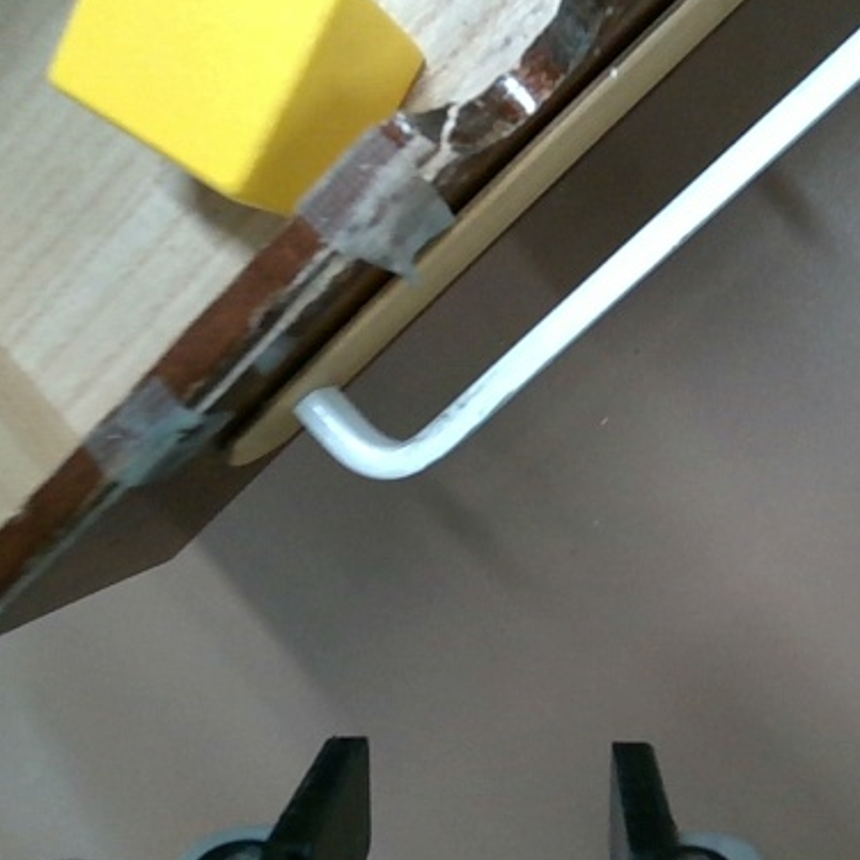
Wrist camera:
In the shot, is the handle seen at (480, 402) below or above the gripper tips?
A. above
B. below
A

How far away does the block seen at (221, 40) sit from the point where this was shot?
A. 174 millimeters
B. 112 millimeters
A

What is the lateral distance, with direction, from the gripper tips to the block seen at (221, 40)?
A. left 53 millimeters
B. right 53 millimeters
A

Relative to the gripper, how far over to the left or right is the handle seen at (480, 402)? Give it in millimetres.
left 3 millimeters

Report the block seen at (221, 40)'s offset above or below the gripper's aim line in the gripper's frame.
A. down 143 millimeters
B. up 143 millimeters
B

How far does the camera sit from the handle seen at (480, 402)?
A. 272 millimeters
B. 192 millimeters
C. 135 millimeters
B

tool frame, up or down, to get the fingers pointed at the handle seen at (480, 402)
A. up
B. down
A

